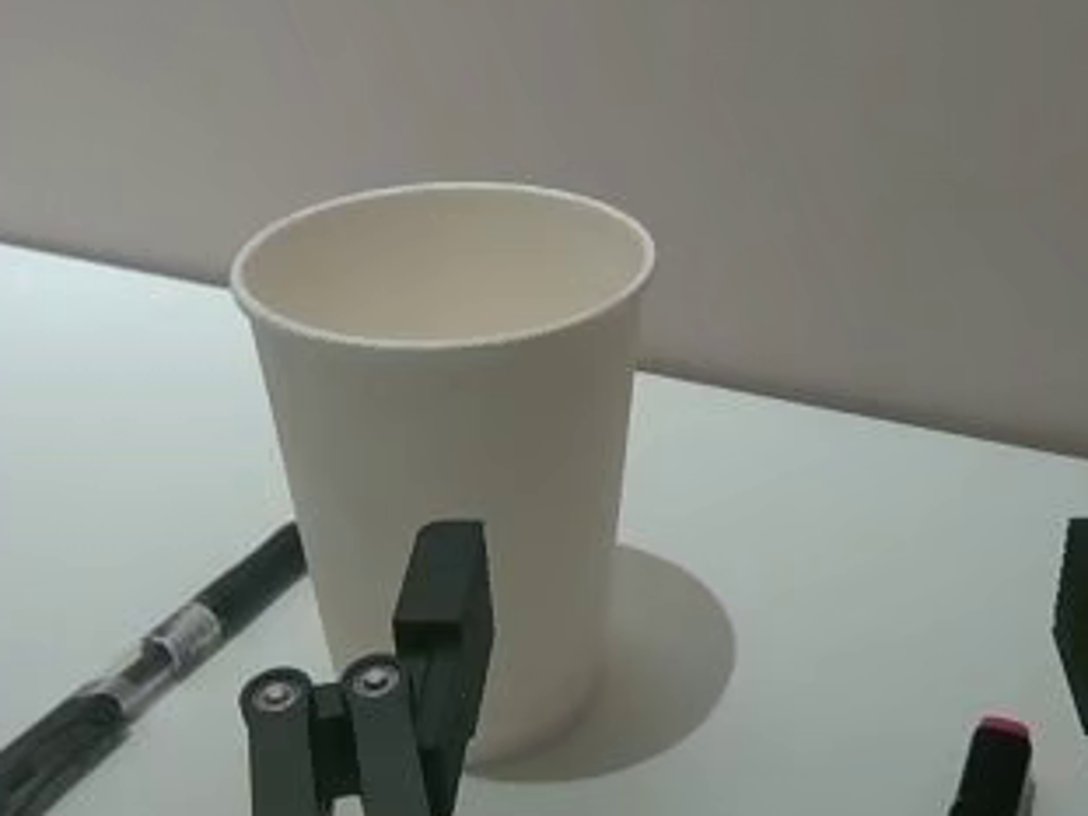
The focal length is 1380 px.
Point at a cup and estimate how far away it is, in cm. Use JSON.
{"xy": [439, 362], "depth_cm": 25.4}
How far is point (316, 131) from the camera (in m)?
0.503
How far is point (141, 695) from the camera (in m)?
0.327
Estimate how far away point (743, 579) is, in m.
0.375
